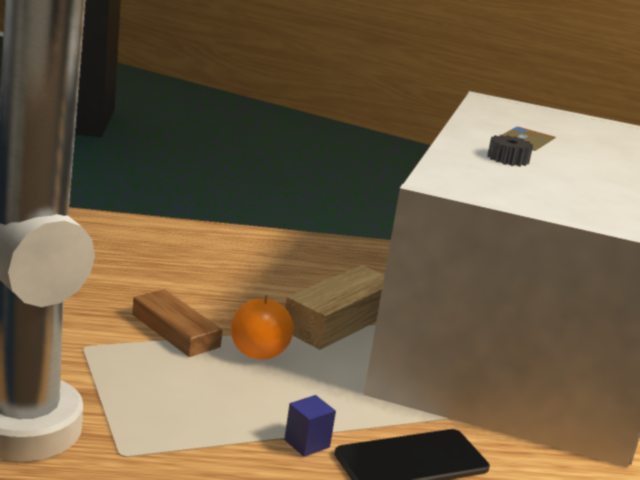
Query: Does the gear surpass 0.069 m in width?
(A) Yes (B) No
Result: B
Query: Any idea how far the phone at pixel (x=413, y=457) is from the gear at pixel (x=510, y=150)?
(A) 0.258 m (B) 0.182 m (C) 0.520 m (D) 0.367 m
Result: D
